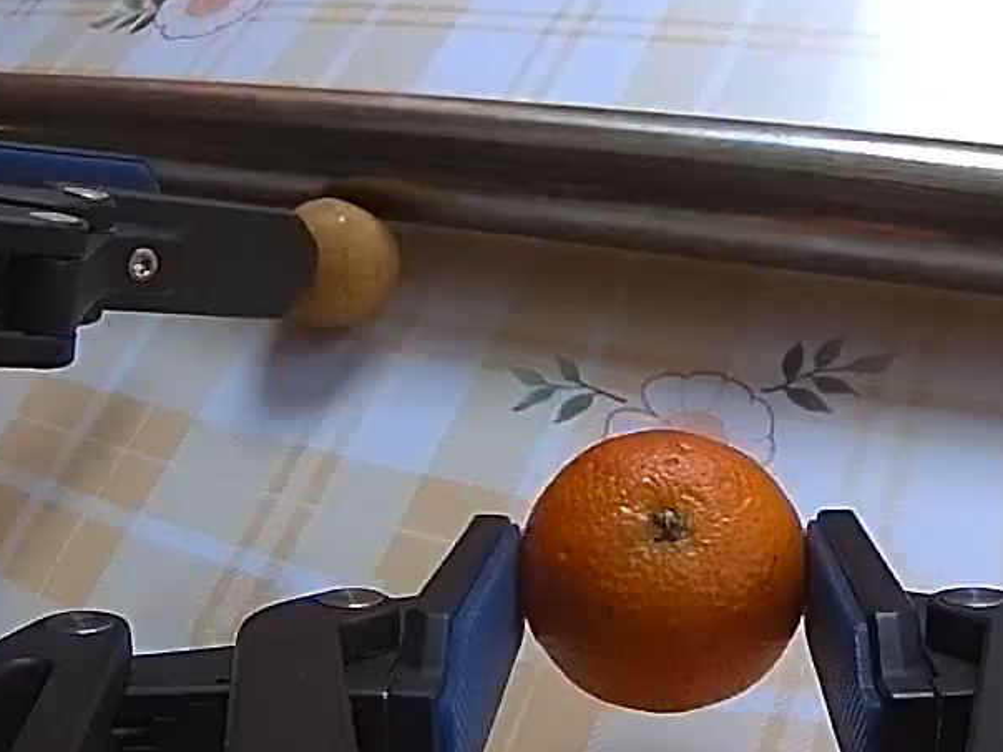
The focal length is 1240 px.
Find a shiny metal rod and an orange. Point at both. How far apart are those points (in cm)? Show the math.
Shiny metal rod: at (716, 190), depth ≈ 23.0 cm
Orange: at (660, 563), depth ≈ 13.2 cm
Difference in the image plane ≈ 4.6 cm
Depth difference = 23.0 - 13.2 = 9.8 cm
Straight-line distance = sqrt(difference in the image plane^2 + depth difference^2) = sqrt(4.6^2 + 9.8^2) = 10.8 cm
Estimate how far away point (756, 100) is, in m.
0.281
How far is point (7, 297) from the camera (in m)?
0.140
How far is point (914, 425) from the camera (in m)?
0.213
